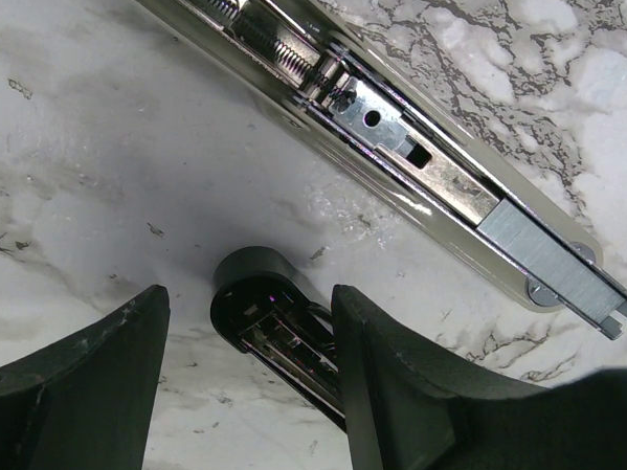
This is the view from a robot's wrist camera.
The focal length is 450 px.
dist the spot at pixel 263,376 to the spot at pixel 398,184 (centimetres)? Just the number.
10.2
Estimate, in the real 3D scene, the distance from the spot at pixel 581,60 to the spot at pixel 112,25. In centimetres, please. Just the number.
14.2
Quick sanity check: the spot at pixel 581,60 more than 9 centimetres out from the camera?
Yes
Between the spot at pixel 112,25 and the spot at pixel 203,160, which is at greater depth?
spot at pixel 203,160
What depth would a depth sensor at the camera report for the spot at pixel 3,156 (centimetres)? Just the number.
12.0
